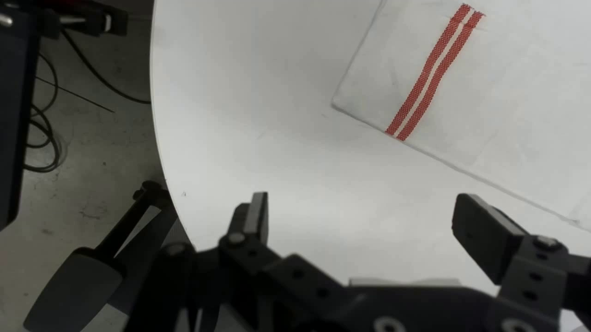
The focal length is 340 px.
Using depth, how far is the surface at column 157, row 36 from the surface at column 213, row 160, in centimeters? Roughly is fine.
Answer: ~14 centimetres.
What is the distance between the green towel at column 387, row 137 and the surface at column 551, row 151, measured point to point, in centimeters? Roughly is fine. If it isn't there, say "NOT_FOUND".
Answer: NOT_FOUND
Point to the towel, then give the depth in centimeters. If it isn't there, say "NOT_FOUND".
Answer: column 508, row 92, 36 centimetres
Does the camera see the surface at column 281, row 189 from a shorter distance than the surface at column 176, row 230?
Answer: Yes.
